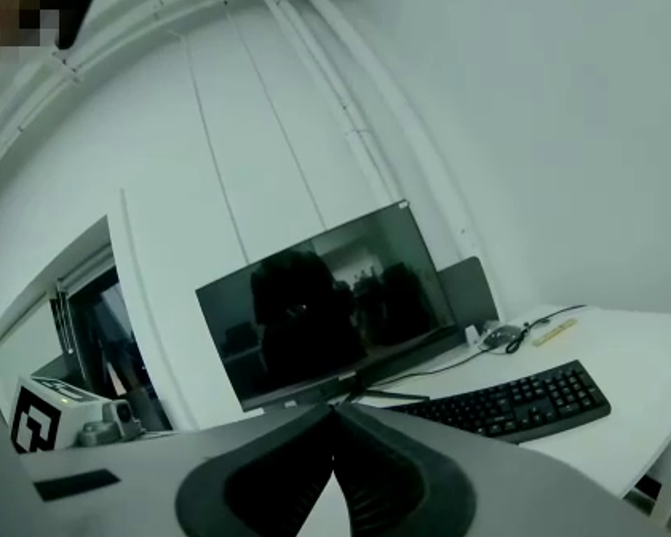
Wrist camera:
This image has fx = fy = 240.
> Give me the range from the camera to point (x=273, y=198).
34.6 in
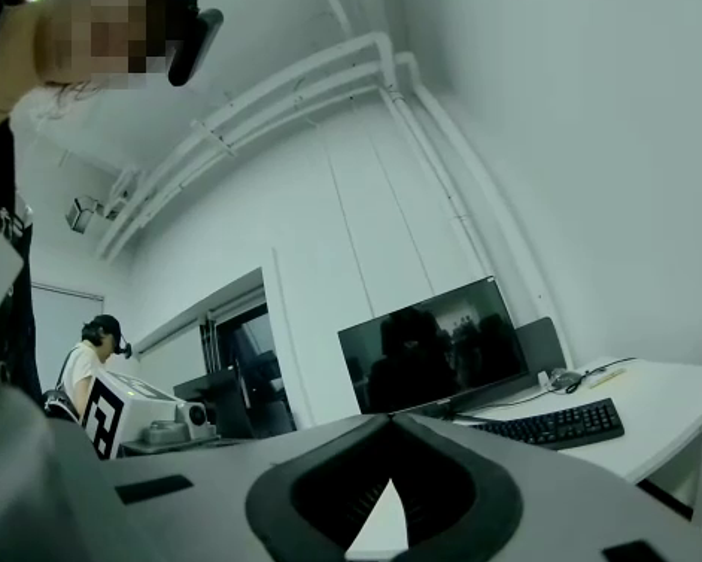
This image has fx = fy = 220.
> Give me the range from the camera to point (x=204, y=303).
63.1 in
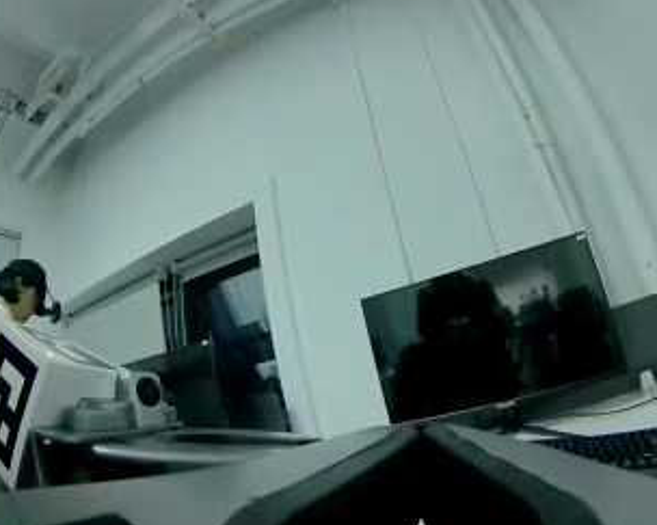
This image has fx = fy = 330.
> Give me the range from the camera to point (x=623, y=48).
29.0 in
